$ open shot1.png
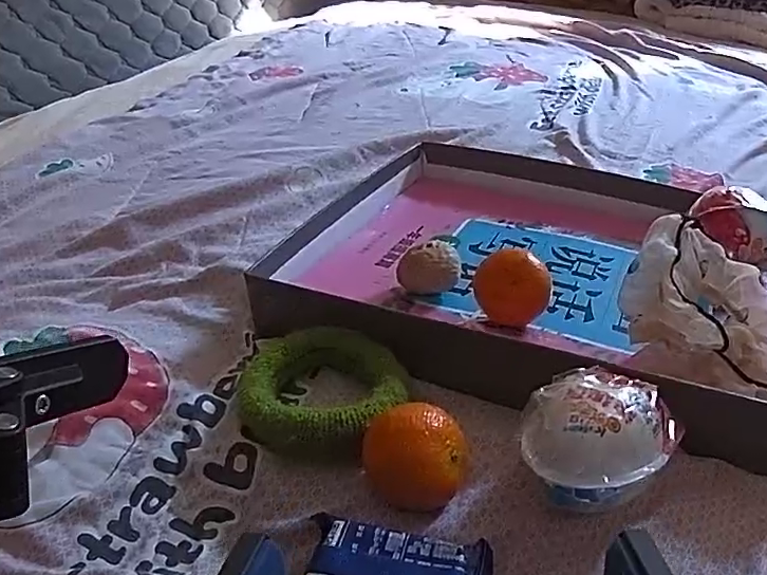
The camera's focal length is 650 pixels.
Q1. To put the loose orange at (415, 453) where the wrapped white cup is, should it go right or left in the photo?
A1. Right

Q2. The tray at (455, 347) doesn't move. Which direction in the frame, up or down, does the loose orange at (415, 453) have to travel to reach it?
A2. Up

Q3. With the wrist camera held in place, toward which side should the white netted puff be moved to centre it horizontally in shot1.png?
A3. Left

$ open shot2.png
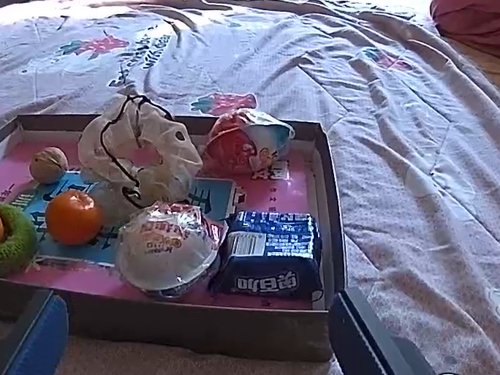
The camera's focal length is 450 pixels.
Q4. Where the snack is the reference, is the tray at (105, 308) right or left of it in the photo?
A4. Left

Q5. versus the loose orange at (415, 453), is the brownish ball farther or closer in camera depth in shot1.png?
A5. Farther

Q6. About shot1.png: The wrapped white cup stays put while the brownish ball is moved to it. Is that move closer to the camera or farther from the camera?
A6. Closer

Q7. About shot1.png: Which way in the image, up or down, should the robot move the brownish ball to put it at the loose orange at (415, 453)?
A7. Down

